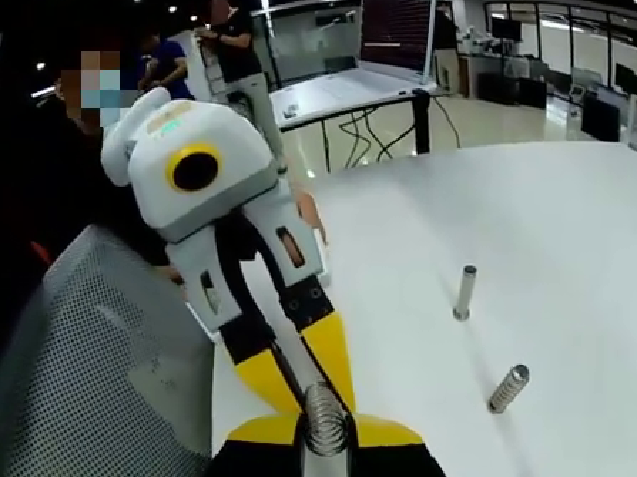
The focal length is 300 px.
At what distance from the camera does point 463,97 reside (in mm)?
3981

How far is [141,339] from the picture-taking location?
0.758 ft

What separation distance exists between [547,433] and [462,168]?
1.492ft

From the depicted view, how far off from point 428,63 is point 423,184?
203 millimetres

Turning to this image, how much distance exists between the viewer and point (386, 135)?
284.8 cm

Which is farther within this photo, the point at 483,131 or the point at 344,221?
the point at 483,131

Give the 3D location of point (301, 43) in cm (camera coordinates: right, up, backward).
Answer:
(-30.3, 356.4, -463.9)

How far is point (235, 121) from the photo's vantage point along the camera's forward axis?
0.436ft

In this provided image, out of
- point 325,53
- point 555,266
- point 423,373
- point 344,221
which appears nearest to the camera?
point 423,373

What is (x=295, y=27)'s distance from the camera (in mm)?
4499

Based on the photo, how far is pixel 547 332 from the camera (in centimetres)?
21.6

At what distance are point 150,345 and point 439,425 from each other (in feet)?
0.85

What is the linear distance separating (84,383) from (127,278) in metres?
0.11

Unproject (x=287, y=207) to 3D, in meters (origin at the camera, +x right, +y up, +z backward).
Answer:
(-0.018, 0.018, -0.174)

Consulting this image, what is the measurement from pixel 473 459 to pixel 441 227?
0.927ft

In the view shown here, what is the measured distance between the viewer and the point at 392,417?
0.20 meters

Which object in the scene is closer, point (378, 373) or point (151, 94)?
point (151, 94)

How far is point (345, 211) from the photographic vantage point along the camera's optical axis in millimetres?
442

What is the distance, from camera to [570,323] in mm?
214

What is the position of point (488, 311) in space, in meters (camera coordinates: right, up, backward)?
(0.165, -0.065, -0.254)

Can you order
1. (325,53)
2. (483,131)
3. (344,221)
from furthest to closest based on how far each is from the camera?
(325,53)
(483,131)
(344,221)

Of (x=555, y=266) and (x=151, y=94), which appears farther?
(x=555, y=266)

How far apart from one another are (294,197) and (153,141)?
0.289 feet
